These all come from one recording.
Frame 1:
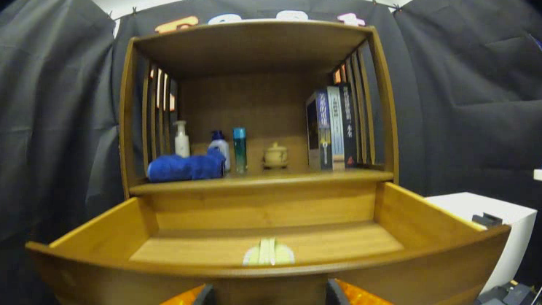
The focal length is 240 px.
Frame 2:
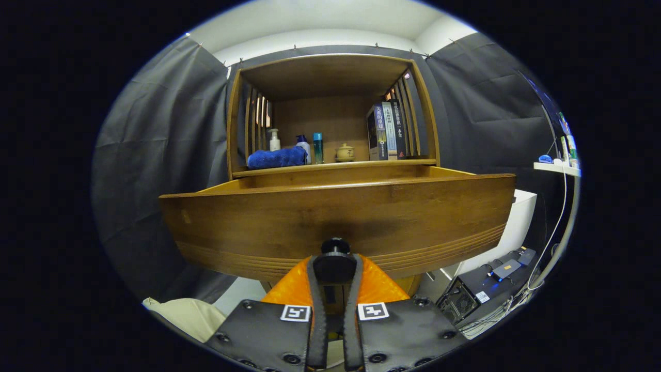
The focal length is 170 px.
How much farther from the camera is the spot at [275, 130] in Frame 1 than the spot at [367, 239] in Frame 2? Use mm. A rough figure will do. 657 mm.
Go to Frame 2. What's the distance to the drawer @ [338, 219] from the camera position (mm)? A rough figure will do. 146 mm.
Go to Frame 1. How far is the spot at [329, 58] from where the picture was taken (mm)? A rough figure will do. 637 mm.
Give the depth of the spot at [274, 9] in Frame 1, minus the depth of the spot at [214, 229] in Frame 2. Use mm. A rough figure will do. 1045 mm.
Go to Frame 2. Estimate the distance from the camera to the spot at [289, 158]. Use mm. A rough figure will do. 468 mm.
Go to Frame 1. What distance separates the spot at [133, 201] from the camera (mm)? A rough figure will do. 391 mm.
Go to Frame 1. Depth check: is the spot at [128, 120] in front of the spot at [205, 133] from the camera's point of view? Yes.
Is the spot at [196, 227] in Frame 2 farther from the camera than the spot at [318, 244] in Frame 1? No.
